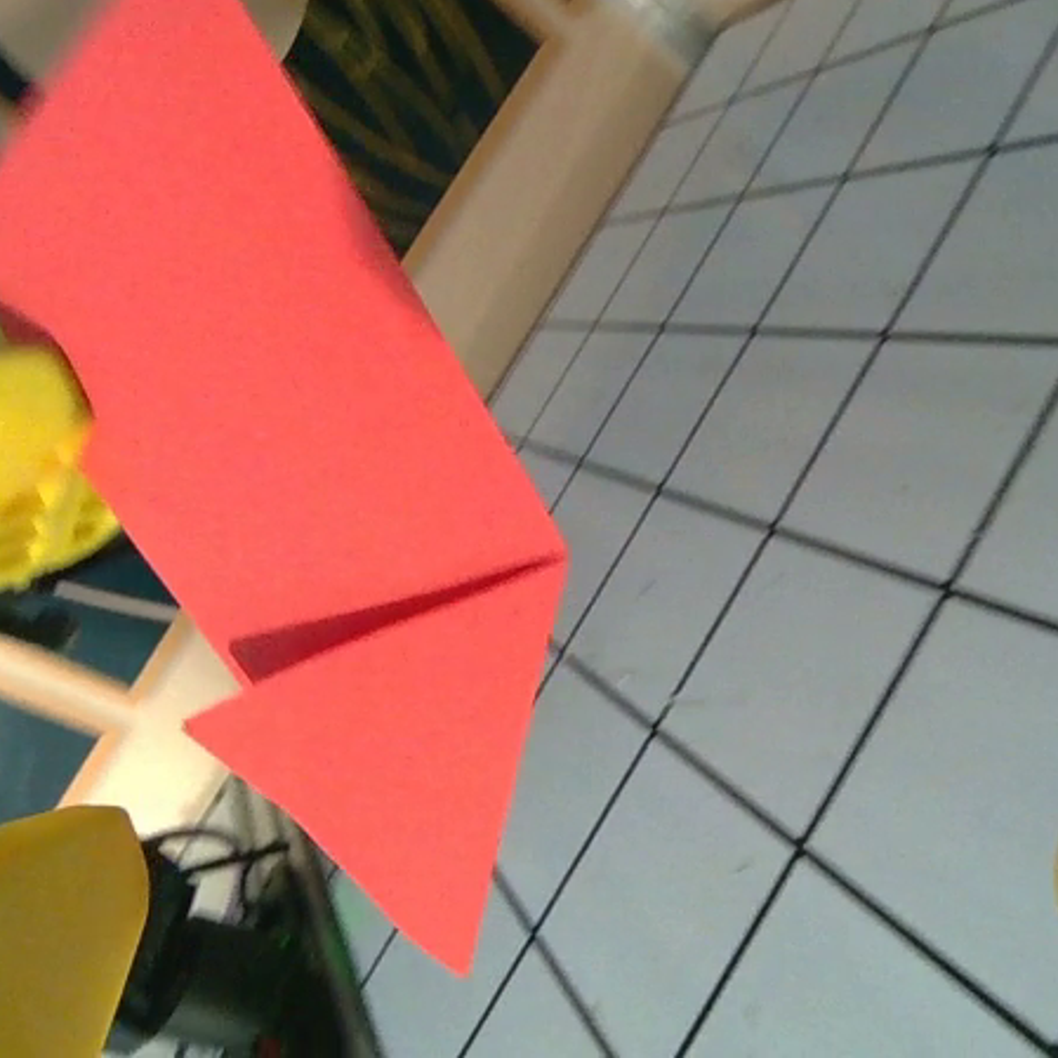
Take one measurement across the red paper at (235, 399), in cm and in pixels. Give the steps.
Real size ≈ 15.1 cm
Endpoints: (47, 84), (498, 838)
Size in the image = √((498 - 47)² + (838 - 84)²) = 879 px
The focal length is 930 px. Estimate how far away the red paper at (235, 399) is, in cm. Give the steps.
Distance from the camera = focal length × real size / size in the image = 930 × 15.1 / 879 = 16.0 cm
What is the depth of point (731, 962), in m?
0.31
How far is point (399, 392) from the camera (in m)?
0.14
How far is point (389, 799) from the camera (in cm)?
18.0
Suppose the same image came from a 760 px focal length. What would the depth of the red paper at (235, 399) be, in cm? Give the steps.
Distance from the camera = focal length × real size / size in the image = 760 × 15.1 / 879 = 13.1 cm
